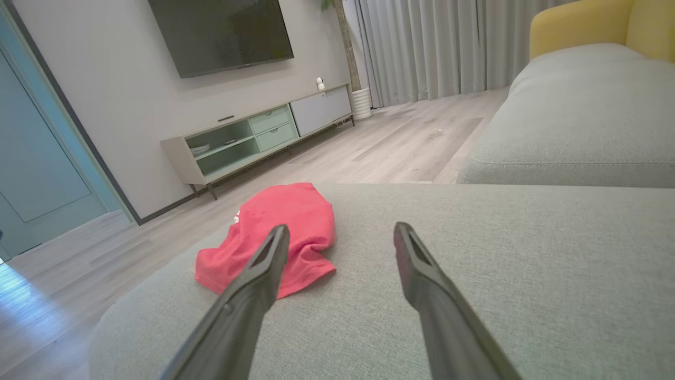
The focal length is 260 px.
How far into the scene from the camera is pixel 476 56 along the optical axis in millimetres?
3004

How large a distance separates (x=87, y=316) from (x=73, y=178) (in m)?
1.85

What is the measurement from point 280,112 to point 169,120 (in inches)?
34.37

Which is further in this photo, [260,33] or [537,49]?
[260,33]

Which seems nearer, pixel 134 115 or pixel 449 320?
pixel 449 320

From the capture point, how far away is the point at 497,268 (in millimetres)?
223

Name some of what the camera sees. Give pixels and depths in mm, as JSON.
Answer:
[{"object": "garment", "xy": [299, 216], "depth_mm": 334}]

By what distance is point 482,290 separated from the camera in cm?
21.0

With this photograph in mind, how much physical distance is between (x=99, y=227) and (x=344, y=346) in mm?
2834

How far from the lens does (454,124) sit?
2.10 metres

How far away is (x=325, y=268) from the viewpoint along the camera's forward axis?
27.2cm

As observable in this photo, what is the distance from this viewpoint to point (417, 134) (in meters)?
2.10

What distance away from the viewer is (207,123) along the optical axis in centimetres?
220.6

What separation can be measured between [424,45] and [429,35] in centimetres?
12.2

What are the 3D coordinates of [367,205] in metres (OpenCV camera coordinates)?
(0.046, -0.009, 0.407)

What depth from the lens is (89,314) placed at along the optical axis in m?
1.06

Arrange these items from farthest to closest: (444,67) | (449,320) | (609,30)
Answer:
(444,67) > (609,30) > (449,320)

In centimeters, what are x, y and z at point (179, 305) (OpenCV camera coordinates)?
(-20.1, 11.9, 32.4)
